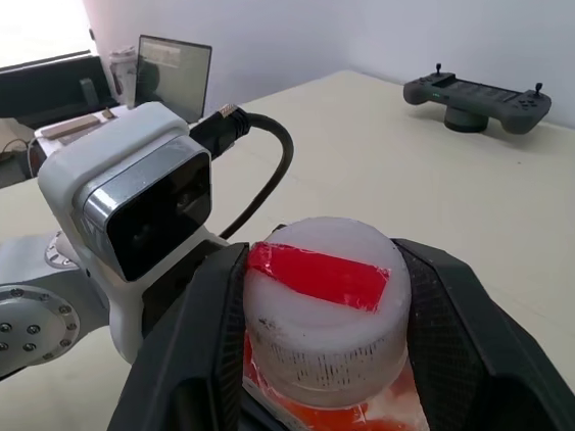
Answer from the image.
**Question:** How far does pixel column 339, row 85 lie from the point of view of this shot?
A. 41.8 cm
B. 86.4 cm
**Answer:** B.

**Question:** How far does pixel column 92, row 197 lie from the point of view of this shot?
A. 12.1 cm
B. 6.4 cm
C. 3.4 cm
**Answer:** A.

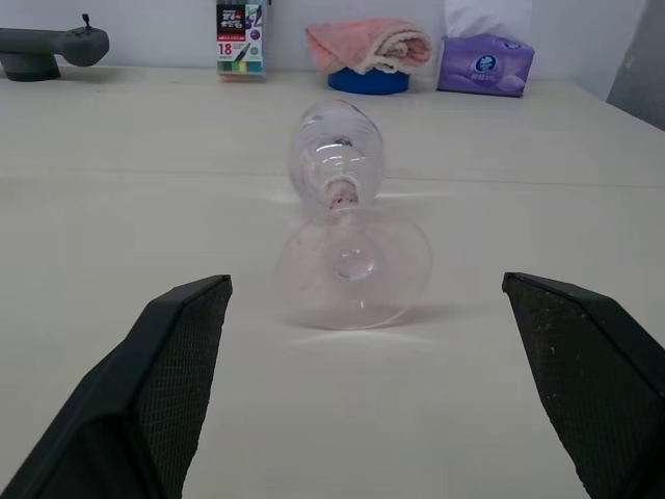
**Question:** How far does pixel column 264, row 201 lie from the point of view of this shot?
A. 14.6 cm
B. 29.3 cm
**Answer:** B.

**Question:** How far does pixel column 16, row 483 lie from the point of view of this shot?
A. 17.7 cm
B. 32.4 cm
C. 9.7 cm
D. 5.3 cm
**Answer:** D.

